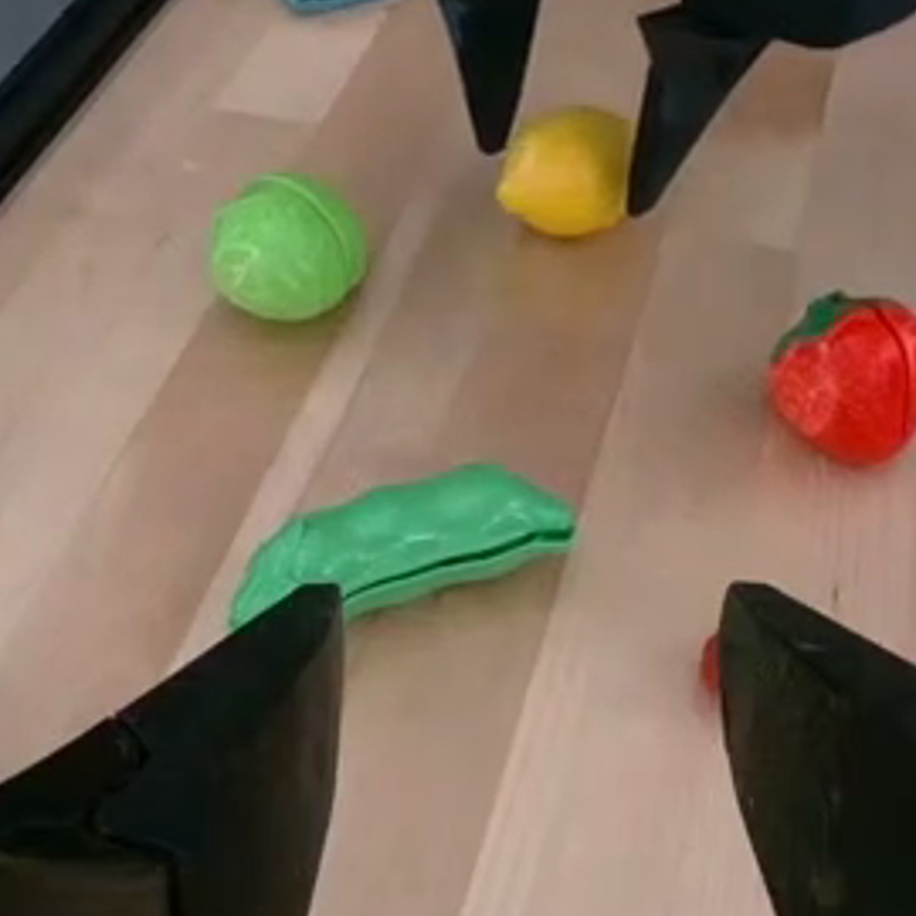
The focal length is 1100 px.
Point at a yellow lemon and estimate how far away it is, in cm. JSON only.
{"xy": [568, 164], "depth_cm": 36.5}
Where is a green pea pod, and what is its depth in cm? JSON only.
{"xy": [446, 530], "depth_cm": 29.2}
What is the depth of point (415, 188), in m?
0.410
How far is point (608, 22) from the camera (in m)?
0.469
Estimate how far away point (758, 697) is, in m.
0.096
